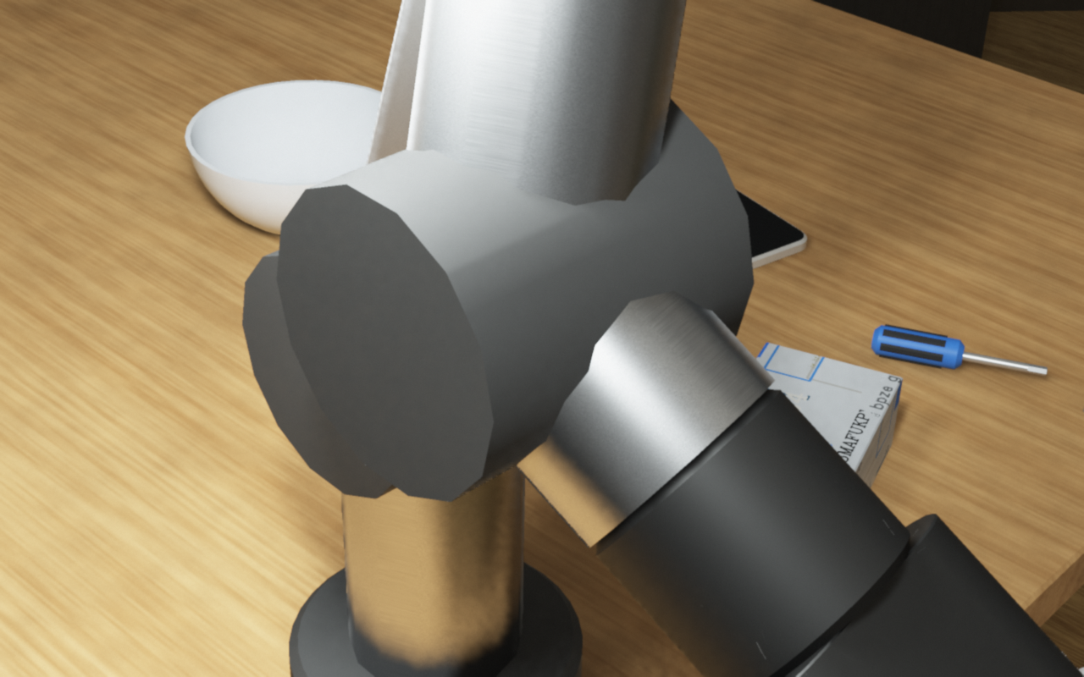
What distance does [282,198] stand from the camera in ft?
3.236

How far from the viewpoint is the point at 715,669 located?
46.7cm

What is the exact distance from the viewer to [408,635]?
0.667 m

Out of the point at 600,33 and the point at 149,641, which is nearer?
the point at 600,33

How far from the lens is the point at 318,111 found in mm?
1098

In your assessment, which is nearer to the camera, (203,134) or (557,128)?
(557,128)

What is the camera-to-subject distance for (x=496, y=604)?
67.0 centimetres

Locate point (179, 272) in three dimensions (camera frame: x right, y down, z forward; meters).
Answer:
(-0.211, -0.039, 1.007)

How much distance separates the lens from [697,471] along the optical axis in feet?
1.485

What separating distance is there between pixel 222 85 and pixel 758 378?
817mm

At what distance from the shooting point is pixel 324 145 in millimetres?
1100

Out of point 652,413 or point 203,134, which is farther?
point 203,134

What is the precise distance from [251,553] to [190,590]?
0.115 ft

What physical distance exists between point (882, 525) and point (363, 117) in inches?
27.02

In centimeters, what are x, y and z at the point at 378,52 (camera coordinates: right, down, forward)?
(-11.9, -21.0, 126.6)

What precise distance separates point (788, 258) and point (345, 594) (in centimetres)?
41.2

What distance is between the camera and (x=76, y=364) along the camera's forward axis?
3.042 ft
